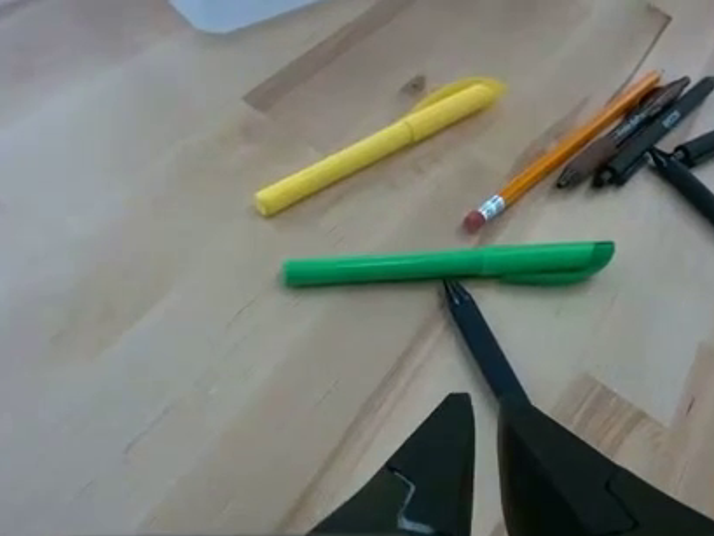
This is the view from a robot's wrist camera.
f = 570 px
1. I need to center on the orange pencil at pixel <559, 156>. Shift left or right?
Right.
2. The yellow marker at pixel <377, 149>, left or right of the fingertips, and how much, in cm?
Left by 3.4 centimeters.
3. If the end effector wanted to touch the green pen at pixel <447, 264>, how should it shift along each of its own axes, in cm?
Left by 0.5 centimeters, up by 0.3 centimeters and forward by 11.3 centimeters.
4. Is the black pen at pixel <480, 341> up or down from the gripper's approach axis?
Down.
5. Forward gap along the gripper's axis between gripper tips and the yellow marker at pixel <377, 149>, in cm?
Around 14.9 centimeters.
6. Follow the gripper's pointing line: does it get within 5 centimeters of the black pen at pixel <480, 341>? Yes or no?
Yes.
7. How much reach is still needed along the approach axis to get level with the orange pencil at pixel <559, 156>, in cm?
Around 18.2 centimeters.
